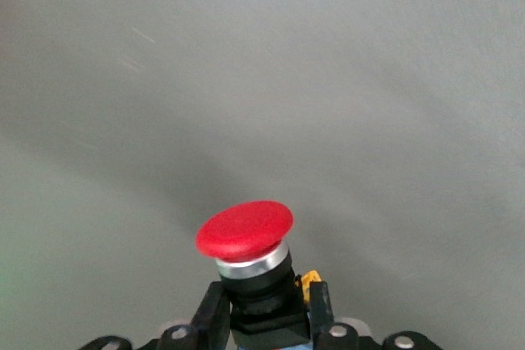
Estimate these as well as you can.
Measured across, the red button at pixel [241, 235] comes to 4 cm.
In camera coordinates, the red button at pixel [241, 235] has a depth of 14 cm.
